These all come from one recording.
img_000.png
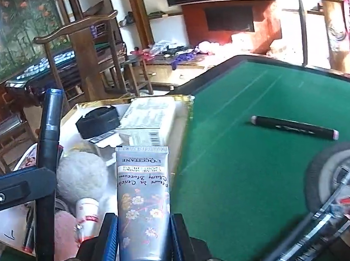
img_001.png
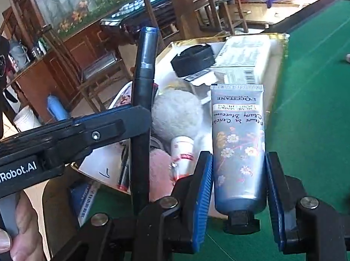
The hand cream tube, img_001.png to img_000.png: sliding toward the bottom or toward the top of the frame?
toward the bottom
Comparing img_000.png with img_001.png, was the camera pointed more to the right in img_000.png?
yes
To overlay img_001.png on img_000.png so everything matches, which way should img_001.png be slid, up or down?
down
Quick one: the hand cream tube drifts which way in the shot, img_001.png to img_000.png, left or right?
left
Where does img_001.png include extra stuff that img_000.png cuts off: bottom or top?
bottom
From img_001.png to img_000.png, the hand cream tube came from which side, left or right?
right
